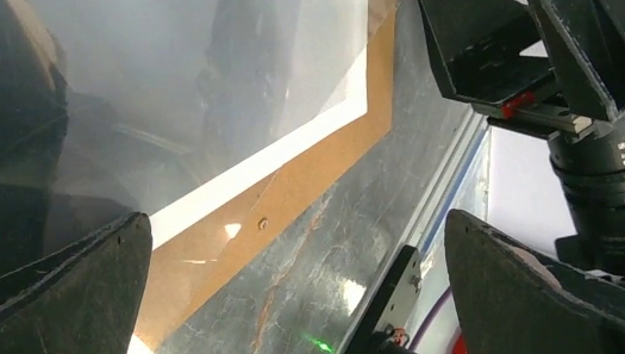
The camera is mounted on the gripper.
Operator: Hey, which is nearer the camera, the spot at (306, 1) or the spot at (382, 278)?
Robot: spot at (306, 1)
Operator: distance camera the spot at (424, 211)
[cm] Leave out the unit.
Robot: 42.1
Operator: depth from camera for the spot at (333, 320)
[cm] Leave out the unit.
Robot: 31.9
Operator: depth from camera for the spot at (383, 25)
[cm] Leave out the unit.
Robot: 25.5
Operator: The spot at (489, 153) is how far from the camera, in cm? Leave out the unit.
Robot: 57.7
Operator: From where this photo was taken, how far away is the spot at (149, 128), in cm? Leave out the unit.
Robot: 14.4
